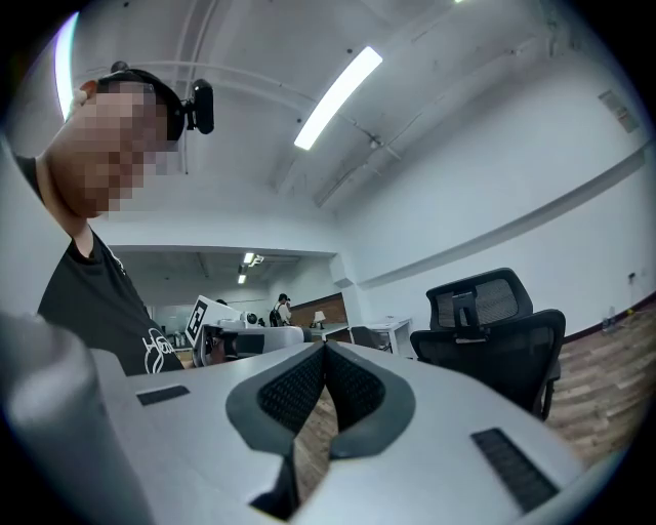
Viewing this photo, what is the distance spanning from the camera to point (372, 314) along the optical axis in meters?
2.41

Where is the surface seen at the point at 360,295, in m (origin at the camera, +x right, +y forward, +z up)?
(0.552, 2.542, -0.550)

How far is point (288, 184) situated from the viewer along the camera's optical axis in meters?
2.23

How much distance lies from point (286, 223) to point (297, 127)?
137.4 centimetres

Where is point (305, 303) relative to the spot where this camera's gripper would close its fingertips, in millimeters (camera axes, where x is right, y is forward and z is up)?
(-534, 3692, -948)

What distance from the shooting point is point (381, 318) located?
7.386 ft

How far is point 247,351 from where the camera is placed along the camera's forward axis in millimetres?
140

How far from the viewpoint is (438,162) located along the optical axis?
4.701 ft

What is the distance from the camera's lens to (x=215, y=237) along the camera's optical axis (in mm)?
1779

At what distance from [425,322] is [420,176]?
185.5cm

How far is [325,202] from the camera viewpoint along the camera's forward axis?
2703 mm

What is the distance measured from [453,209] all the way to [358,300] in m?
1.88

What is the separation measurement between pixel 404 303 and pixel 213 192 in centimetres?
315.9

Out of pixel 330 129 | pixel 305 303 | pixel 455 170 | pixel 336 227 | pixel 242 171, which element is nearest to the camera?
pixel 455 170

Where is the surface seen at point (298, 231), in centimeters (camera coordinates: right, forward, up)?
(-46.5, 245.2, 51.8)

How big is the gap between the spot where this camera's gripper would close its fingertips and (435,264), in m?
2.00

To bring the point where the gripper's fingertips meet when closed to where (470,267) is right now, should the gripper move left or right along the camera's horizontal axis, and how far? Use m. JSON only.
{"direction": "right", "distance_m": 1.540}

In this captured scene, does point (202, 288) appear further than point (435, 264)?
Yes

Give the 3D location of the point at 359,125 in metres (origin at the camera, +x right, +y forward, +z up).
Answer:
(0.359, 1.394, 1.559)

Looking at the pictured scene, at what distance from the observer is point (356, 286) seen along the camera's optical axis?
2.57m

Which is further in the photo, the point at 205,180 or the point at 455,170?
the point at 205,180

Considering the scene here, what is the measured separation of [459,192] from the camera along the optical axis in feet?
4.24

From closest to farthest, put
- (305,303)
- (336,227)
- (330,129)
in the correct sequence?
(330,129), (336,227), (305,303)

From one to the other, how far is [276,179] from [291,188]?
11.61 inches

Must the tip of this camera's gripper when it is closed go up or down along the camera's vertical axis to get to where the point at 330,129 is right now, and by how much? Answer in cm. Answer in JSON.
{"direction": "up", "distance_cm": 172.2}

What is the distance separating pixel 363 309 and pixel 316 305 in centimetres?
131.1

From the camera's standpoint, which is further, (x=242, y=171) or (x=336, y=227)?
(x=336, y=227)
